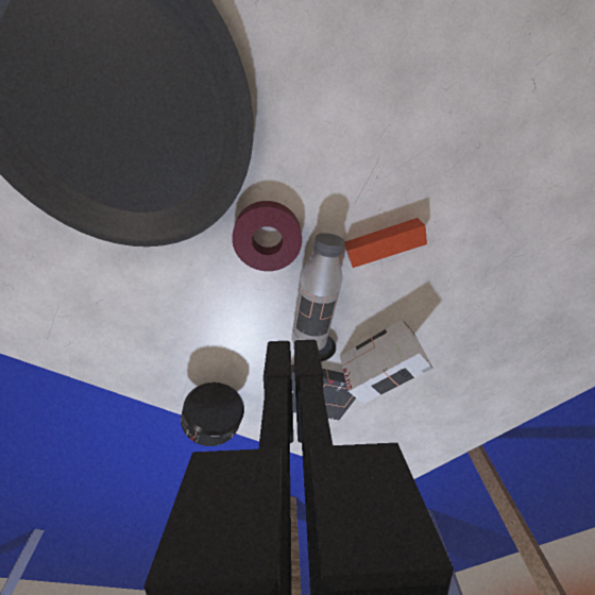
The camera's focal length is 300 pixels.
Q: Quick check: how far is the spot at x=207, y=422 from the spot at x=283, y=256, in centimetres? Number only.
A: 24.8
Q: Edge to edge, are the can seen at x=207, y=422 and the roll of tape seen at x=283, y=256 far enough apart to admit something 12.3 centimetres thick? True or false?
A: True.
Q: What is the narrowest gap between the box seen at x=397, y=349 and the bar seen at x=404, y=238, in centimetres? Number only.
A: 11.5
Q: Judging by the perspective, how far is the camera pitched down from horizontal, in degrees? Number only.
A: 54
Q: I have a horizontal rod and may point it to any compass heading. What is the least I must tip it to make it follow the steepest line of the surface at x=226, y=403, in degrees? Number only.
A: 90
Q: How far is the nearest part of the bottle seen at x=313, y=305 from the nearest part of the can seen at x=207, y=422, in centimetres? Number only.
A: 13.9
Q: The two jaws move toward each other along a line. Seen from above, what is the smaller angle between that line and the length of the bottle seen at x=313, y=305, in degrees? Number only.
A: 81
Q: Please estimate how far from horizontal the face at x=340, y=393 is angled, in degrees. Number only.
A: 0
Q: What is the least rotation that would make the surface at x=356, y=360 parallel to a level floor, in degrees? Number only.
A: 90
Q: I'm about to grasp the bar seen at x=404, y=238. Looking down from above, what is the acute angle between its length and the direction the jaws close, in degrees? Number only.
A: 18
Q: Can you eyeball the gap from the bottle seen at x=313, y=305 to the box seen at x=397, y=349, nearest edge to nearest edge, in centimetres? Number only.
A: 6.0
